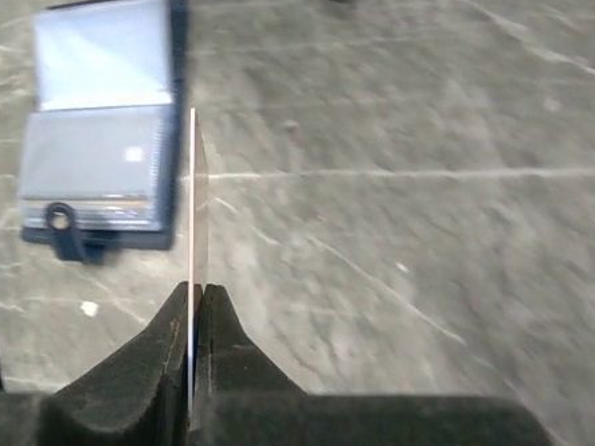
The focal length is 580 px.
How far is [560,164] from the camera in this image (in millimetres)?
300

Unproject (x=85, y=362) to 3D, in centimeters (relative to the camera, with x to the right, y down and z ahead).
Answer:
(-12.7, 8.3, 33.4)

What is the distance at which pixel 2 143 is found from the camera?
37.0 cm

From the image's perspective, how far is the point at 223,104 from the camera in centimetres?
34.0

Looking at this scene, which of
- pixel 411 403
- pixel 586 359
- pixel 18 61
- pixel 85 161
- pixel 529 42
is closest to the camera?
pixel 411 403

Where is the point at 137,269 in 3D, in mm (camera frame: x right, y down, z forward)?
(-95, 27, 336)

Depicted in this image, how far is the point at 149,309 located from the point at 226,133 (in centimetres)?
11.2

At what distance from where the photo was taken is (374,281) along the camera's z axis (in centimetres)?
30.9

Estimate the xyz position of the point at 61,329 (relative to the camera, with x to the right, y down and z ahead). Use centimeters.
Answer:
(-14.5, 6.5, 34.1)

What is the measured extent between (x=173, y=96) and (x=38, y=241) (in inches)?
4.90

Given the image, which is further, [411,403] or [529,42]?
[529,42]

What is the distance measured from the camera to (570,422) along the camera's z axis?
11.11 inches

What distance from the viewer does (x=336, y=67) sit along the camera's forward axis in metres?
0.330

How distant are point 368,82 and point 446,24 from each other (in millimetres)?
50

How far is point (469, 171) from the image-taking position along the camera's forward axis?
1.009ft

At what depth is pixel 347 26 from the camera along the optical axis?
1.089 feet

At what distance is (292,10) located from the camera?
1.116ft

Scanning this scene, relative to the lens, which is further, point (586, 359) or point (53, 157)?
point (53, 157)

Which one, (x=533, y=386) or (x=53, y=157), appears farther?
(x=53, y=157)

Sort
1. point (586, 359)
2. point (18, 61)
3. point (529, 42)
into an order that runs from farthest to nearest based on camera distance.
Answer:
point (18, 61) > point (529, 42) > point (586, 359)

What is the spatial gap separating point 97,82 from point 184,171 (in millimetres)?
79

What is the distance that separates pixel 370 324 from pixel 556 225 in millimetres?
101

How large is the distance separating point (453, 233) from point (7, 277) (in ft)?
0.885
